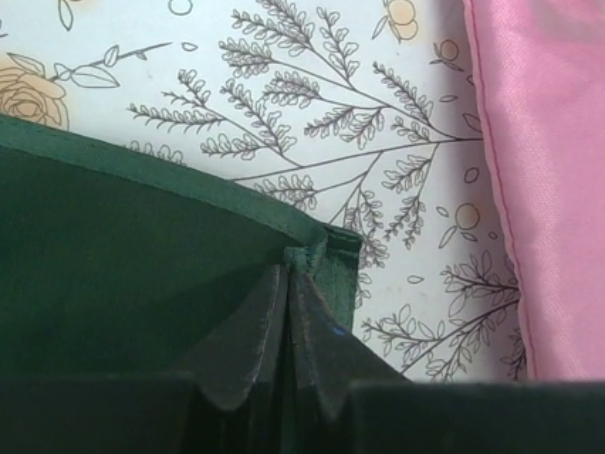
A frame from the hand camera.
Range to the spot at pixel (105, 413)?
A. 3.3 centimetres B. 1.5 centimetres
A.
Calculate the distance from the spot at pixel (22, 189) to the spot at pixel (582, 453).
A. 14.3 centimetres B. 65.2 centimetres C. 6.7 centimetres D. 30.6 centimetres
A.
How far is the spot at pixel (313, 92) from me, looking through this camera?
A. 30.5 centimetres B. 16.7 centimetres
B.
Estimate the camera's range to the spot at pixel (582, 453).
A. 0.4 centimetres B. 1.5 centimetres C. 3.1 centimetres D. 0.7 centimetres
C.
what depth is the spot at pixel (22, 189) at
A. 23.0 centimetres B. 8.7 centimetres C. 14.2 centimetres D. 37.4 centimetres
C.
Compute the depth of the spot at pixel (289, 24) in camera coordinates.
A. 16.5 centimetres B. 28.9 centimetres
A.
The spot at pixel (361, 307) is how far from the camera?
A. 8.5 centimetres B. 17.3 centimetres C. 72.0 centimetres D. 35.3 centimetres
B.
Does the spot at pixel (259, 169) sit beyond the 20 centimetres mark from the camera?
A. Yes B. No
B.
